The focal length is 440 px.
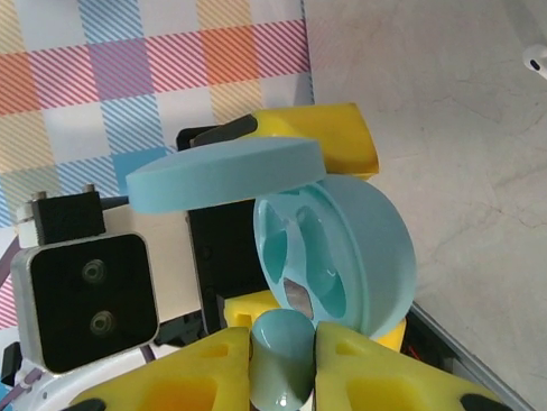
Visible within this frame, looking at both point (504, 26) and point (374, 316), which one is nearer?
point (374, 316)

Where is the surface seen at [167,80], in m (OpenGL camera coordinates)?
(-0.171, 0.202, -0.702)

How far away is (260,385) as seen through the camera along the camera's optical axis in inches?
3.39

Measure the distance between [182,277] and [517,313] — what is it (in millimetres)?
276

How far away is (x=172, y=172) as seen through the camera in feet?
0.257

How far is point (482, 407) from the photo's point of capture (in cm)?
6.2

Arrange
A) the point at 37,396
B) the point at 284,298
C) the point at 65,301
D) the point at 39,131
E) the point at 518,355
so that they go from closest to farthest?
the point at 284,298 → the point at 65,301 → the point at 518,355 → the point at 37,396 → the point at 39,131

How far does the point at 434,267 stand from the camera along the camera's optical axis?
44.7 cm

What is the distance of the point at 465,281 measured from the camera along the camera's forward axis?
0.396 metres

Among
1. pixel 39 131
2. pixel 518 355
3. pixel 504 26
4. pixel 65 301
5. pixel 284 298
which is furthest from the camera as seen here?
pixel 39 131

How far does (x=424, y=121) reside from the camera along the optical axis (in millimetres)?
410

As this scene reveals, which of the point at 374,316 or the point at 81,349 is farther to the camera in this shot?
the point at 81,349

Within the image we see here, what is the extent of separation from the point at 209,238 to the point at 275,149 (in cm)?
10.4

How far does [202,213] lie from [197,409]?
0.107m

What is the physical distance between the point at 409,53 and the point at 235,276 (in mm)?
320

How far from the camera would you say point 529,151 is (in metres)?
0.292

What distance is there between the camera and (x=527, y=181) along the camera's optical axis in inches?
11.80

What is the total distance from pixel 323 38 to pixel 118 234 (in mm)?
535

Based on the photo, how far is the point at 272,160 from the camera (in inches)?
3.01

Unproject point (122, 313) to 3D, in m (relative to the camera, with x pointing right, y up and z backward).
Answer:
(-0.053, -0.038, -0.156)

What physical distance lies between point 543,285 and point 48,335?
12.06 inches

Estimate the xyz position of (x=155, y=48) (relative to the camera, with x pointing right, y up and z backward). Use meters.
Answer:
(-0.188, 0.248, -0.686)
